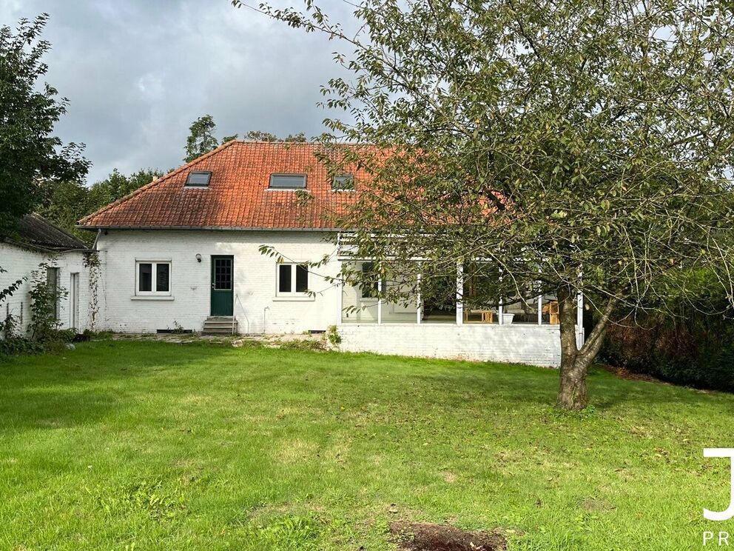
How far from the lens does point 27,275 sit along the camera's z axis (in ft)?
47.7

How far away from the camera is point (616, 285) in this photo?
24.7 ft

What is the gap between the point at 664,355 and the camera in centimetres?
1502

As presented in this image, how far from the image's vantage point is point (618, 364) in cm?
1767

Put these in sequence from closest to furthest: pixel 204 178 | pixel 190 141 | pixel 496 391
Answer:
pixel 496 391
pixel 204 178
pixel 190 141

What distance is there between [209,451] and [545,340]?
12.2m

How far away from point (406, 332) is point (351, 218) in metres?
8.65

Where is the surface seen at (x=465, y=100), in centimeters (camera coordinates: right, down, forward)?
(117, -209, 715)

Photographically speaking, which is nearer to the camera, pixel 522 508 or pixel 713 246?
pixel 522 508

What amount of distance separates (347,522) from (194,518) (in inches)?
45.2

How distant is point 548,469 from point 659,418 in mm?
3950

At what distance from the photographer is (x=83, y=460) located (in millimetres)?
5680

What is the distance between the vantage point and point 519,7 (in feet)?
23.6

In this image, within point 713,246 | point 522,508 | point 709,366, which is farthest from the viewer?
point 709,366

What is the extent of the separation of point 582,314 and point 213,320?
36.5ft

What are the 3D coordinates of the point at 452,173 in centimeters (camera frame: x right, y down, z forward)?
(102, -121, 712)

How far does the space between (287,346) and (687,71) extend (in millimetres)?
12020

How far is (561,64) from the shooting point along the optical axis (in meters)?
7.36

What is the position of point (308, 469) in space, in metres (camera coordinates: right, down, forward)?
(-0.55, 1.84, 5.67)

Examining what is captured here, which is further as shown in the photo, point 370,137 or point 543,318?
point 543,318

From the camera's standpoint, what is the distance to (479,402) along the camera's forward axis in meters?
9.84

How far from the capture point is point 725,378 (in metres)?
13.3
